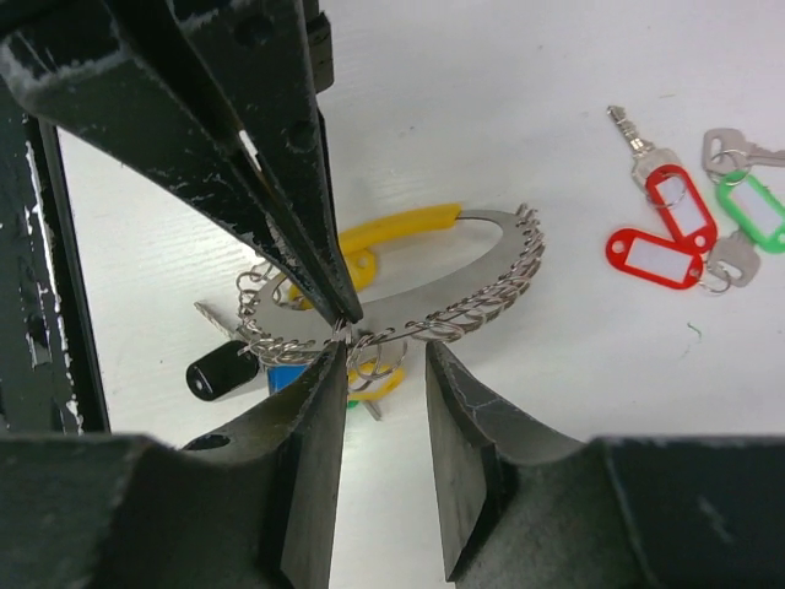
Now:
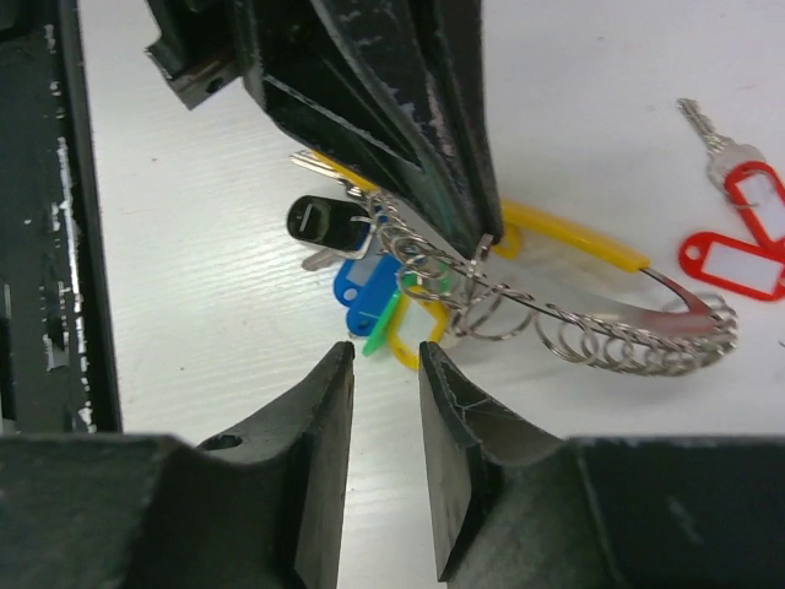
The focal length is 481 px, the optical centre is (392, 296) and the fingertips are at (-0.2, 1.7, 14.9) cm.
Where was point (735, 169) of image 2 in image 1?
[655, 172]
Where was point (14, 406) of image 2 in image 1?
[3, 401]
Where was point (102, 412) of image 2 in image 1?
[87, 404]
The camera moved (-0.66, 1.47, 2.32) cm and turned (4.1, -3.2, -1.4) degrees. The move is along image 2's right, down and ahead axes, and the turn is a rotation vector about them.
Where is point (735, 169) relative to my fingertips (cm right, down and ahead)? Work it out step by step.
Match in image 1: (655, 172)
Lens distortion: small
Without the rotation = (655, 172) rotated by (-4.1, 3.2, 1.4) degrees = (689, 212)
Disparity in x = 689 - 735 = -46 px
Pixels from centre = 689 - 392 = 297 px
Depth = (focal length × move right - pixels from centre × move ahead) / disparity = (481 × (-0.66) - 297 × 2.32) / (-46) = (-317.46 - 689.04) / (-46) = -1006.5 / (-46) = 21.9 cm
Right of the camera ≈ 15.8 cm
Down from the camera ≈ -5.9 cm
From the fingertips = (right, down, depth) - fingertips = (15.8, -5.9, 21.9) - (-0.2, 1.7, 14.9) = (16.0, -7.6, 7.0) cm
Between the fingers? no
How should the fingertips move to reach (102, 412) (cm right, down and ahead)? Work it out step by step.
Match in image 1: (87, 404)
Lens distortion: small
Without the rotation = (87, 404) rotated by (-4.1, 3.2, 1.4) degrees = (116, 429)
Disparity in y = 429 - 412 = 17 px
Pixels from centre = 429 - 296 = 133 px
Depth = (focal length × move down - pixels from centre × move ahead) / disparity = (481 × 1.47 - 133 × 2.32) / 17 = (707.07 - 308.56) / 17 = 398.51 / 17 = 23.4 cm
Right of the camera ≈ -14.3 cm
Down from the camera ≈ 5.8 cm
From the fingertips = (right, down, depth) - fingertips = (-14.3, 5.8, 23.4) - (-0.2, 1.7, 14.9) = (-14.1, 4.1, 8.5) cm
Between the fingers? no
